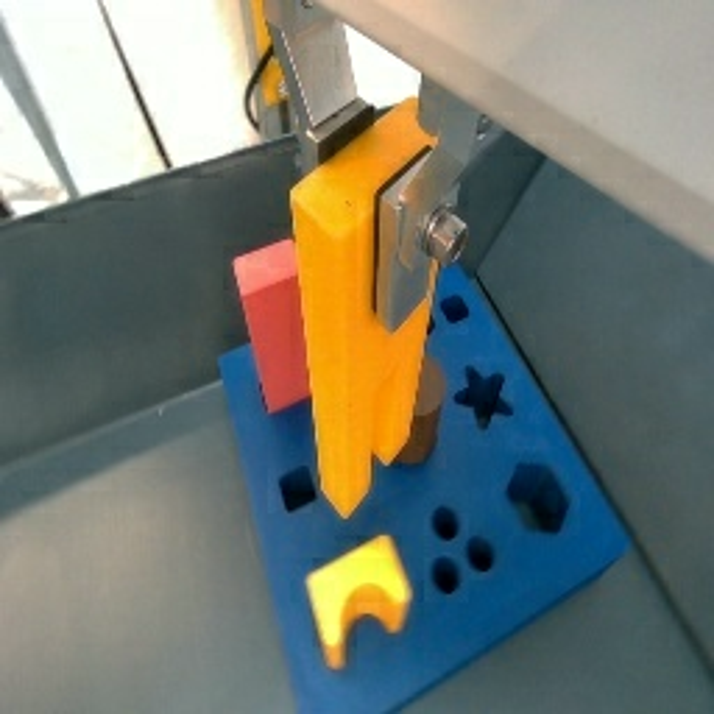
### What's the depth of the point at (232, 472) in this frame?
37.0 cm

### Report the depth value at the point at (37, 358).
34.1 cm

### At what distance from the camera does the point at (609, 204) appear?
37.7 cm

